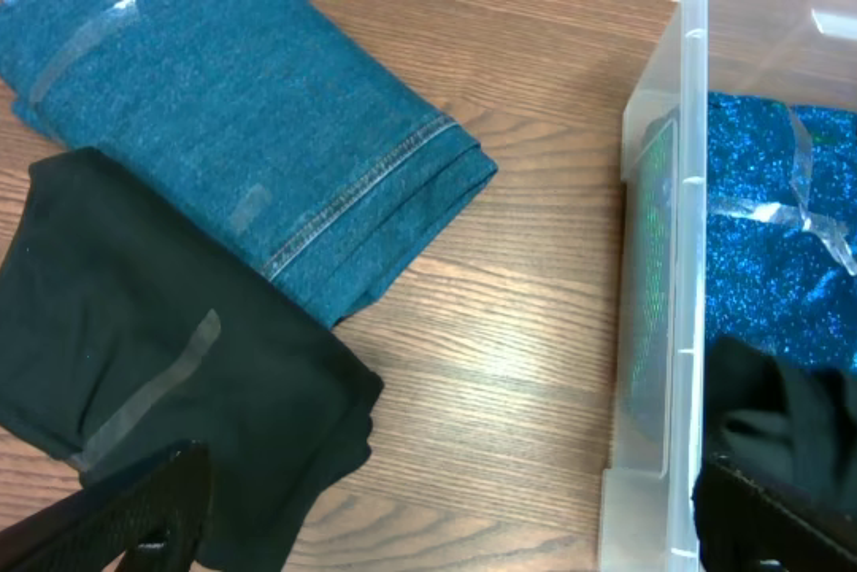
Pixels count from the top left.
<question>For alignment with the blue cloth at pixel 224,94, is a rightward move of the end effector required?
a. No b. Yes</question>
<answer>a</answer>
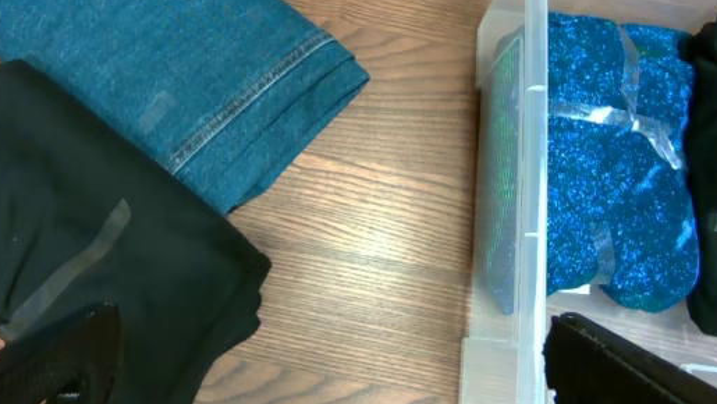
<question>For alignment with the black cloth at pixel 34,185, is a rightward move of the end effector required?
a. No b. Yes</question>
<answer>a</answer>
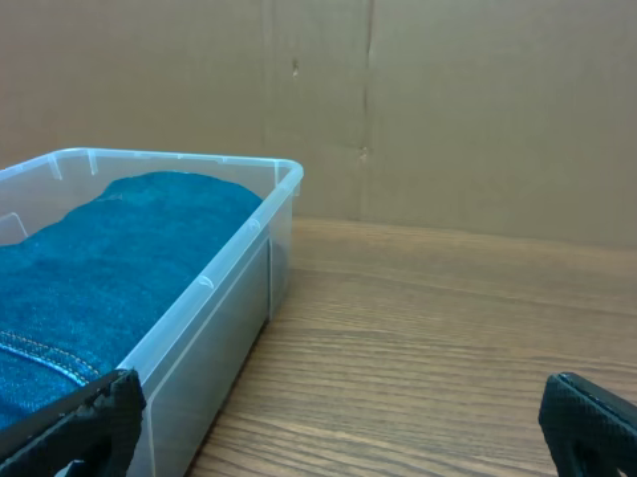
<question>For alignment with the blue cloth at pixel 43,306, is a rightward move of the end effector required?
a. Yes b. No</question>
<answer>b</answer>
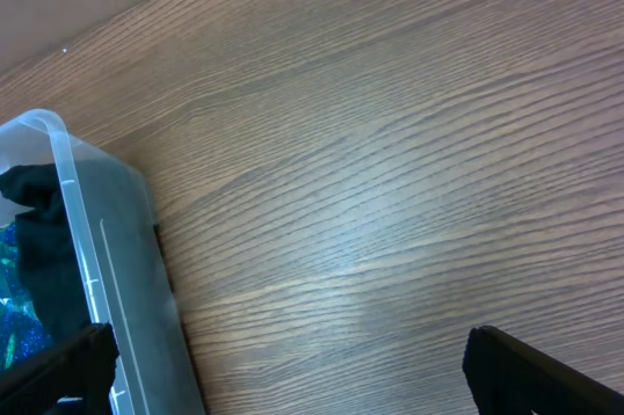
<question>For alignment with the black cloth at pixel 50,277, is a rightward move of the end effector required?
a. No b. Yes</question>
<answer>a</answer>
